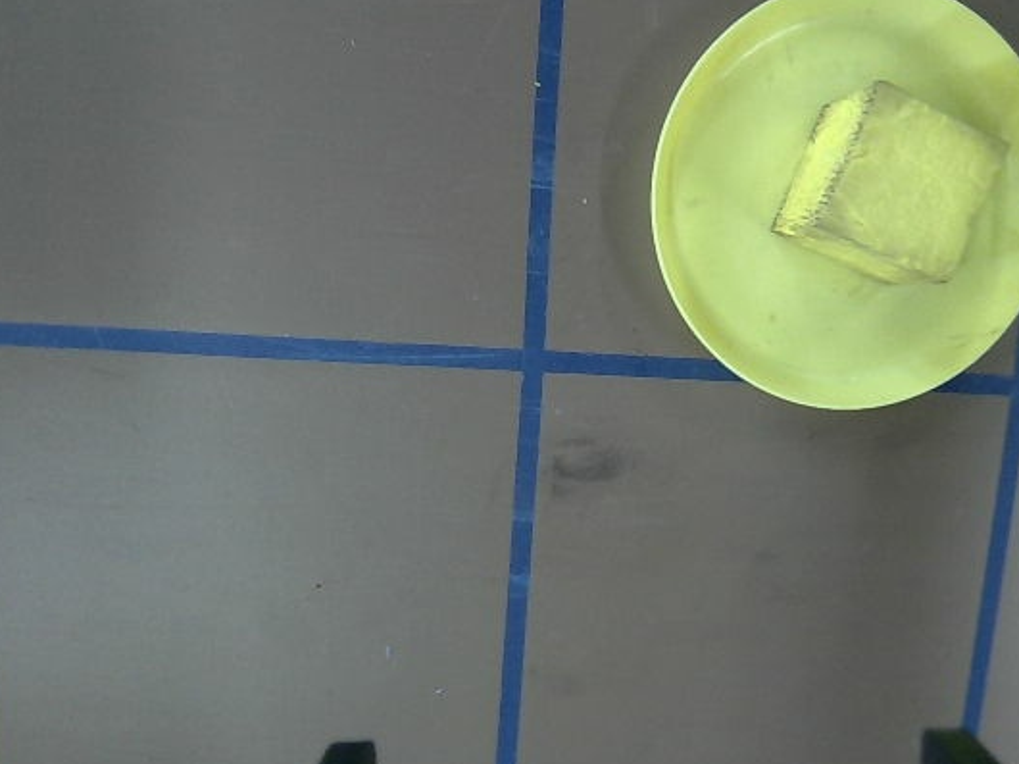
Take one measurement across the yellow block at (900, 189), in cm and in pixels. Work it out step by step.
Real size ≈ 7.8 cm
Opposite edges: (807, 147), (973, 222)
Apparent size = √((973 - 807)² + (222 - 147)²) = 182 px
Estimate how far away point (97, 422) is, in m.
0.388
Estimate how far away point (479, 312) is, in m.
0.398
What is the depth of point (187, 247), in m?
0.381
